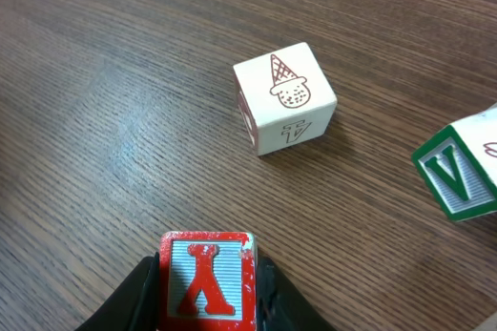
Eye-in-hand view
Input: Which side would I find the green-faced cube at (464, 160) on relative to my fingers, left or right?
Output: Right.
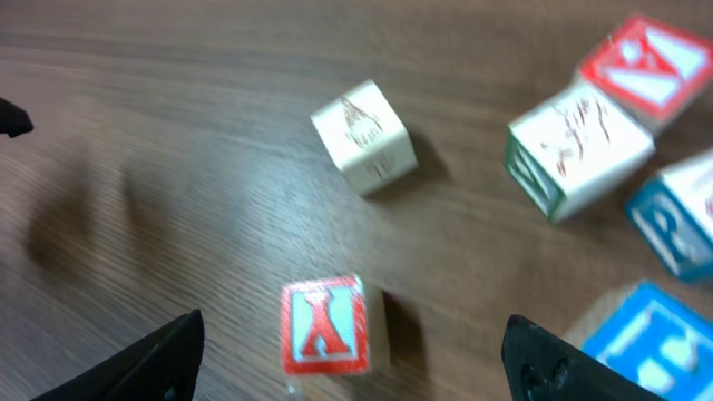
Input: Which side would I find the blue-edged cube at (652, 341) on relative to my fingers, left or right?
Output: Right.
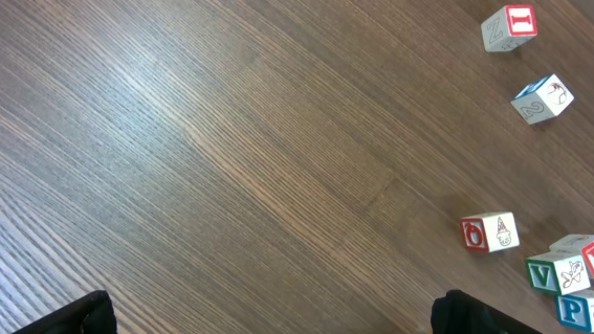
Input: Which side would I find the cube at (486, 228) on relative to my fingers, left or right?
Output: Right.
